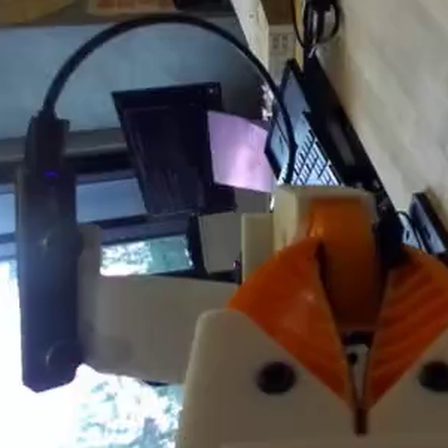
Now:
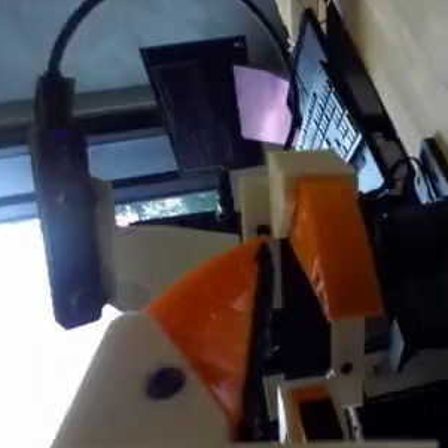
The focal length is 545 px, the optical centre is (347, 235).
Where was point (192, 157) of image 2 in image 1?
[162, 201]
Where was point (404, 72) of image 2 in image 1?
[391, 126]
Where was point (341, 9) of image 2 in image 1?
[324, 61]
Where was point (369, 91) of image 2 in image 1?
[353, 143]
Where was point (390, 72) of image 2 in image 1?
[376, 125]
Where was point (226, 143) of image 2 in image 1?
[198, 188]
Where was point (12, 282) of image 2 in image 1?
out of view
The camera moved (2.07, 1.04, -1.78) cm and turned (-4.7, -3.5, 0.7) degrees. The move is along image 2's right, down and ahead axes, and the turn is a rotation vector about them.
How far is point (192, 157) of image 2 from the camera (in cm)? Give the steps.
Same point in image 1: (162, 201)
Lens distortion: small
Corrected for the turn = (162, 201) rotated by (4.7, 3.5, -0.7) degrees = (196, 159)
Disparity in x = 196 - 192 = 4 px, too small to triangulate
Depth ≈ 234.1 cm
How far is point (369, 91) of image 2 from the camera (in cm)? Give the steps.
Same point in image 1: (353, 143)
Lens distortion: small
Corrected for the turn = (353, 143) rotated by (4.7, 3.5, -0.7) degrees = (385, 96)
Disparity in x = 385 - 369 = 16 px
Pixels from centre = 385 - 347 = 38 px
Depth = (focal length × move right - pixels from centre × move ahead) / disparity = (545 × 2.07 - 38 × (-1.78)) / 16 = (1128.15 - (-67.64)) / 16 = 1195.79 / 16 = 74.7 cm
